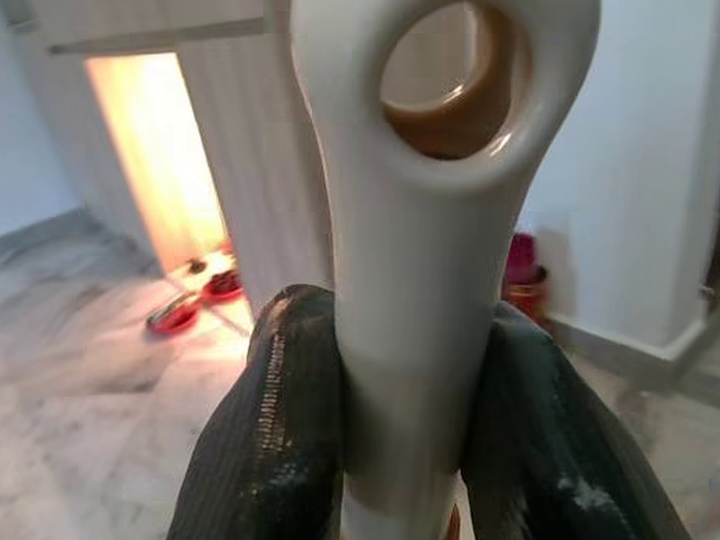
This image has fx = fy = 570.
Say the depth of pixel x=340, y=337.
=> Approximately 0.074 m.
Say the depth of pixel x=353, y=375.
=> Approximately 0.075 m.
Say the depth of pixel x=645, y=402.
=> Approximately 1.036 m.
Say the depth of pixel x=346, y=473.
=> Approximately 0.087 m.
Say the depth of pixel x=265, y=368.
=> Approximately 0.067 m.
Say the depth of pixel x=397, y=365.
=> Approximately 0.070 m.
